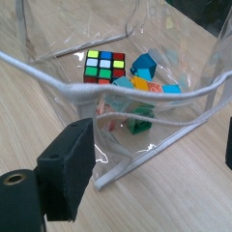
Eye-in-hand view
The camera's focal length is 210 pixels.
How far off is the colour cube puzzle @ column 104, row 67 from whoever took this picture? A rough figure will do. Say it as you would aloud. thirty centimetres
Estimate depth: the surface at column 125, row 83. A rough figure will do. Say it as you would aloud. twenty-seven centimetres
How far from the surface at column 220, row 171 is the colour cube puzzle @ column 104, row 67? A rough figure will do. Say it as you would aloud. twenty-two centimetres
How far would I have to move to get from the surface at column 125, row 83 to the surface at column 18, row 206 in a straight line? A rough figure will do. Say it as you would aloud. twenty-three centimetres
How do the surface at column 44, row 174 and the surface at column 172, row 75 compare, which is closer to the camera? the surface at column 44, row 174
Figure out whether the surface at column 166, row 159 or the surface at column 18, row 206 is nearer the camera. the surface at column 18, row 206
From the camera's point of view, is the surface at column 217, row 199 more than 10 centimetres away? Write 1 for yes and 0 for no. 1
